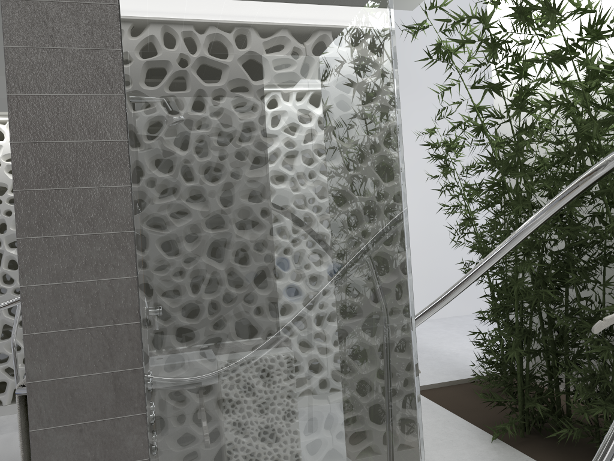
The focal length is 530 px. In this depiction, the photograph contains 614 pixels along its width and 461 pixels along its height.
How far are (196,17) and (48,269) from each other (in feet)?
2.83

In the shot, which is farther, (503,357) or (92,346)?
(503,357)

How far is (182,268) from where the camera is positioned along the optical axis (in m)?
1.60

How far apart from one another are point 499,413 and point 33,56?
15.4 ft

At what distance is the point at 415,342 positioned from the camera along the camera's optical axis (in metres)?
1.80

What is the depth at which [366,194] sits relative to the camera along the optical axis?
1764 mm

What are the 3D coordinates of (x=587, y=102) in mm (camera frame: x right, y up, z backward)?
(1844, 840, -3490)

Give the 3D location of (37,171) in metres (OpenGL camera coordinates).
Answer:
(-0.76, 0.17, -1.49)

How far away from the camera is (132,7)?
1571mm

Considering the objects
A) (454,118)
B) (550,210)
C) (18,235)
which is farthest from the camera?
(454,118)

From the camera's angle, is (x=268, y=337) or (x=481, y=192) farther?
(x=481, y=192)

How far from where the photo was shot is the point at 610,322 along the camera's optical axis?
1.70 meters

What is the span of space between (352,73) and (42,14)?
0.94 meters

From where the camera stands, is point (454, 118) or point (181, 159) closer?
point (181, 159)

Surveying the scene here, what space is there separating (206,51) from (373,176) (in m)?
0.66

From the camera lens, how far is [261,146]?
5.48 ft

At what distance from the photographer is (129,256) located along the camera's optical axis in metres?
1.55

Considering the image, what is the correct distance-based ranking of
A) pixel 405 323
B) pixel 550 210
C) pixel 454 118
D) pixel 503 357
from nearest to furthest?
1. pixel 405 323
2. pixel 550 210
3. pixel 503 357
4. pixel 454 118

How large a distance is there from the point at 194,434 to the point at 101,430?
26cm

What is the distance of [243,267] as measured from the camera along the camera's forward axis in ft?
5.40

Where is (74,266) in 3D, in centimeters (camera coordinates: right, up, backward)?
(-66, -10, -151)

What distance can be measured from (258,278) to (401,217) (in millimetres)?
528

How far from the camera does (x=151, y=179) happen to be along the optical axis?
62.0 inches
